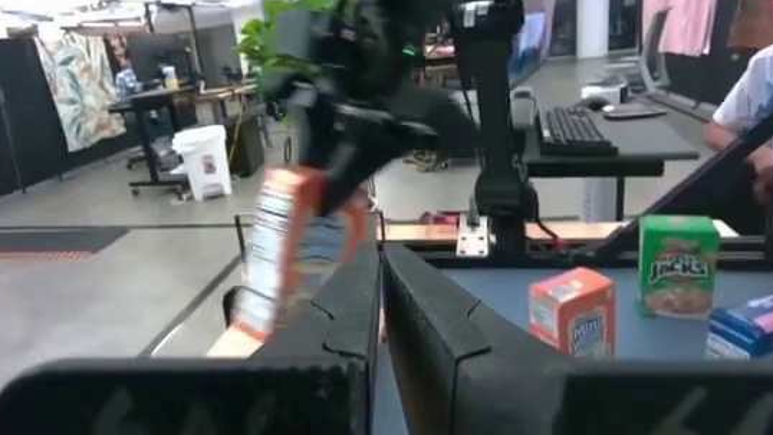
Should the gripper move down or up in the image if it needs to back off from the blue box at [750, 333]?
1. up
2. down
1
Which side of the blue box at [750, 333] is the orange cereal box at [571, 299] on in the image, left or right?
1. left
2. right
1
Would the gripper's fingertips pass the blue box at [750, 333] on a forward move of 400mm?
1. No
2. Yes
2
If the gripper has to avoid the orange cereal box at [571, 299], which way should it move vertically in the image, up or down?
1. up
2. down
1
